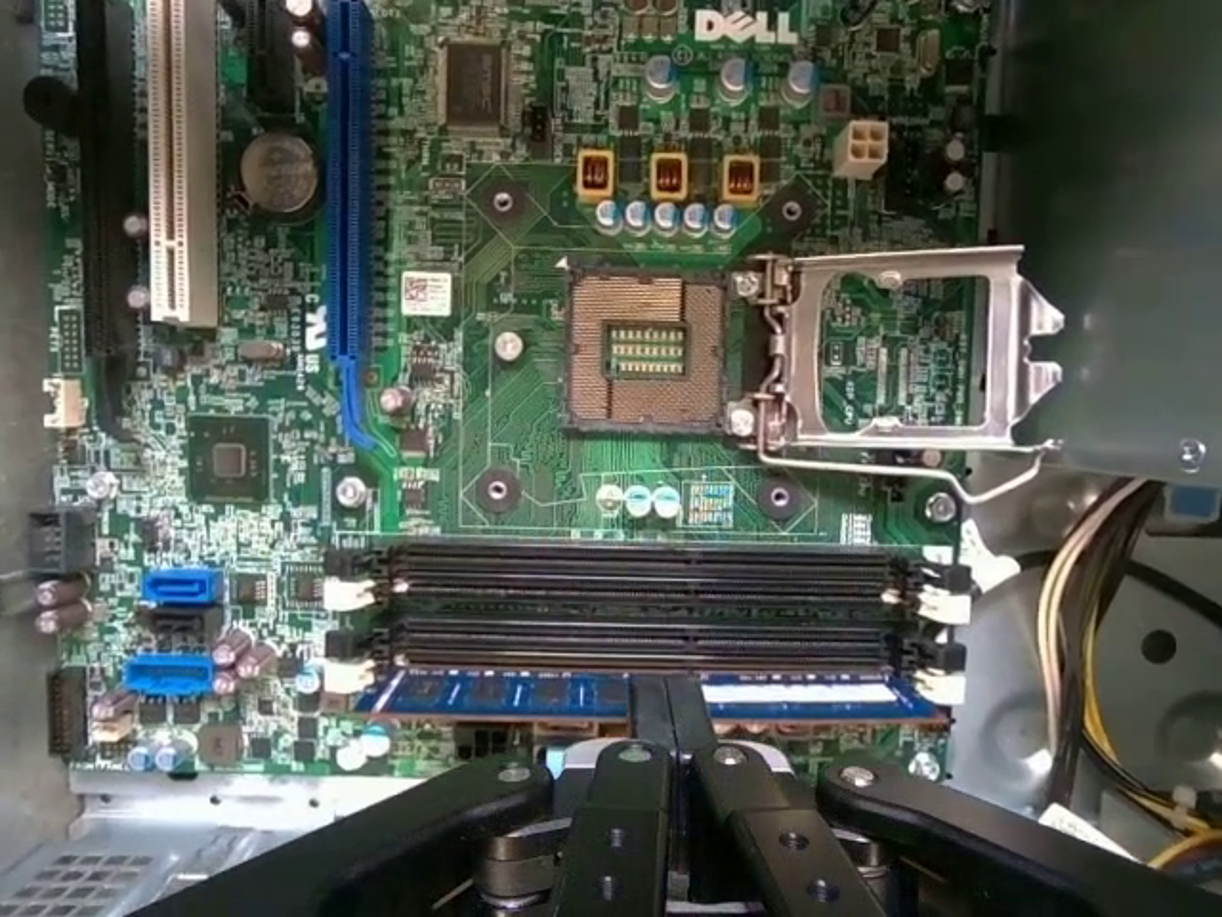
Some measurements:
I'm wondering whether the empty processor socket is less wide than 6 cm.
yep
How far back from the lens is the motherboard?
19.8 cm
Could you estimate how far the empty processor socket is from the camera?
19.7 cm
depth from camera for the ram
18.0 cm
